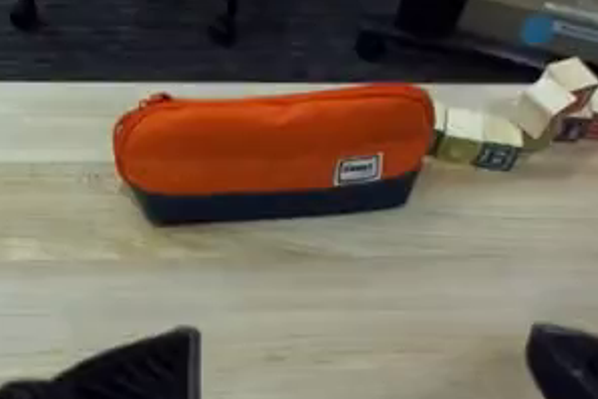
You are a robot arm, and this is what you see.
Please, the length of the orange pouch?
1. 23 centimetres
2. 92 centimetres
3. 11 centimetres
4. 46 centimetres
1.
